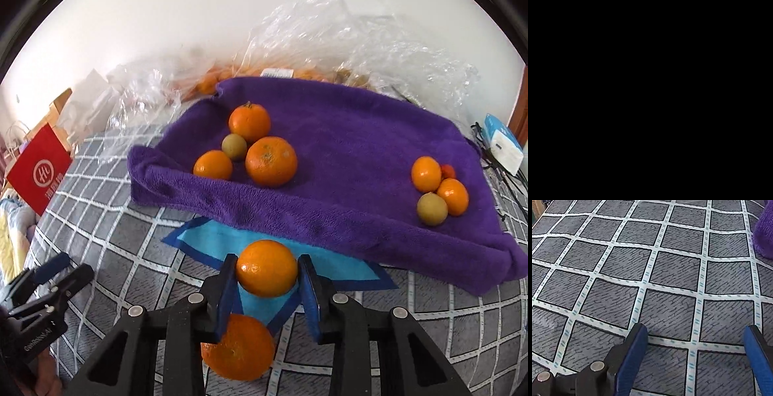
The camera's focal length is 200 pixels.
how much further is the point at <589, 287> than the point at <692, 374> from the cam The gap is 1.4 inches.
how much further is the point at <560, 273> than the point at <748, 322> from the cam The gap is 1.3 inches.
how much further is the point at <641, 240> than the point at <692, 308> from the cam The gap is 1.5 inches.
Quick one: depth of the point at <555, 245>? Somewhere near 6.8 inches.
